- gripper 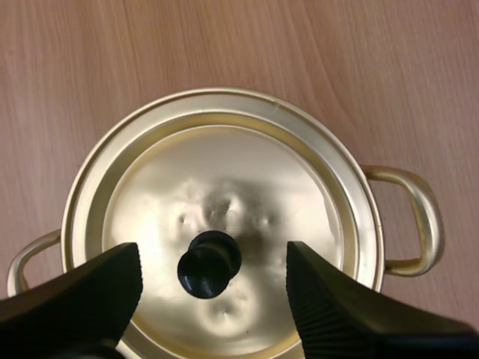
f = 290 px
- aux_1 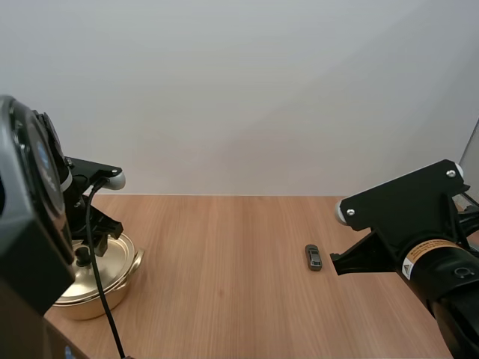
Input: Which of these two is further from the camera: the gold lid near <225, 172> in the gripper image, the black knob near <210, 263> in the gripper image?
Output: The gold lid.
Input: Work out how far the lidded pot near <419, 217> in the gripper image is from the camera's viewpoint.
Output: Approx. 123 mm.
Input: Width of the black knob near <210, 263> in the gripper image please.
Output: Approx. 24 mm.
